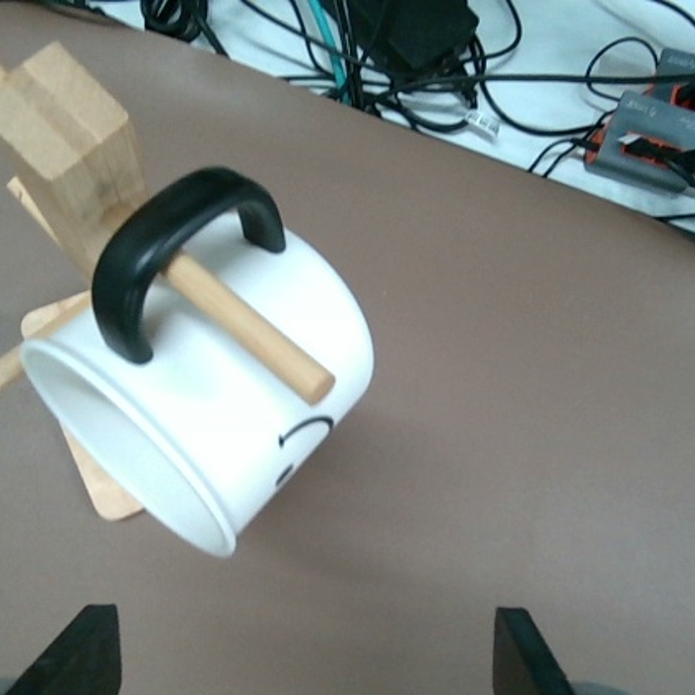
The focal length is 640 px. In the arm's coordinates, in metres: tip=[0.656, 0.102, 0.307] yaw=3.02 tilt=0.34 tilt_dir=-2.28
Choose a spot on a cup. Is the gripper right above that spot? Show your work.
Cup: at (201, 434)
Going straight down, the gripper lands at: (253, 566)
Error right in the image ≈ -0.029 m
Error up in the image ≈ 0.056 m
Image right, in the arm's axes = (cos(yaw), sin(yaw)) = (cos(3.02), sin(3.02)) = (-0.993, 0.121)
Image up, in the arm's axes = (-sin(yaw), cos(yaw)) = (-0.121, -0.993)
Move = error right × image right + error up × image up = -0.029 × (-0.993, 0.121) + 0.056 × (-0.121, -0.993) = (0.022, -0.059) m
New position = tip + move = (0.656, 0.102) + (0.022, -0.059) = (0.678, 0.043) m
Length of the move = √(0.022² + (-0.059)²) = 0.063 m
Lined up (within 0.02 m)? 0.063 ≥ 0.02, so no
